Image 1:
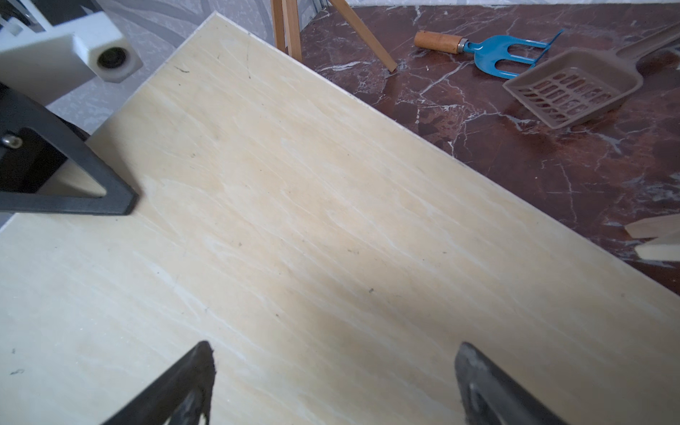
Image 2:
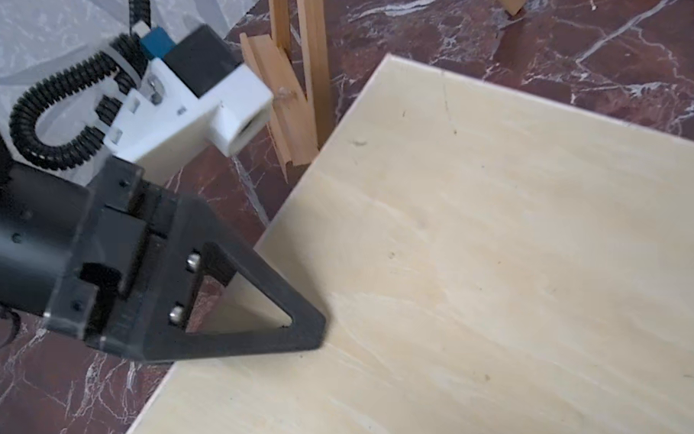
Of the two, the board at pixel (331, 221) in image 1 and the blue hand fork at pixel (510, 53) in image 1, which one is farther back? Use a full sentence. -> Depth comparison of the board at pixel (331, 221) in image 1 and the blue hand fork at pixel (510, 53) in image 1: the farther is the blue hand fork.
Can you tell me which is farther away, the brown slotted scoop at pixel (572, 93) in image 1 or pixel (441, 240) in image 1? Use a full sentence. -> Of the brown slotted scoop at pixel (572, 93) in image 1 and pixel (441, 240) in image 1, the one farther from the camera is the brown slotted scoop at pixel (572, 93) in image 1.
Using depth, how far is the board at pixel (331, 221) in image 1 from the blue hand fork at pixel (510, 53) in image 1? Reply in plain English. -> Straight-line distance, the board at pixel (331, 221) in image 1 to the blue hand fork at pixel (510, 53) in image 1: 38.8 centimetres.
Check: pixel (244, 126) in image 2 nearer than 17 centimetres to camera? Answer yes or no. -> no
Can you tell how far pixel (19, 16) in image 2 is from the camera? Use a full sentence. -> Along the camera's viewing axis, pixel (19, 16) in image 2 is 57.8 centimetres out.
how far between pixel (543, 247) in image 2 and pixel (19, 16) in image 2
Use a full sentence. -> The actual distance between pixel (543, 247) in image 2 and pixel (19, 16) in image 2 is close to 58.5 centimetres.
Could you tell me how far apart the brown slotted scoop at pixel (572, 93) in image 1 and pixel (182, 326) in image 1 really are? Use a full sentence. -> Between the brown slotted scoop at pixel (572, 93) in image 1 and pixel (182, 326) in image 1, the distance is 45.2 centimetres.
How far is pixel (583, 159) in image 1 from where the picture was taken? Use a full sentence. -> Pixel (583, 159) in image 1 lies at roughly 26.7 centimetres from the camera.
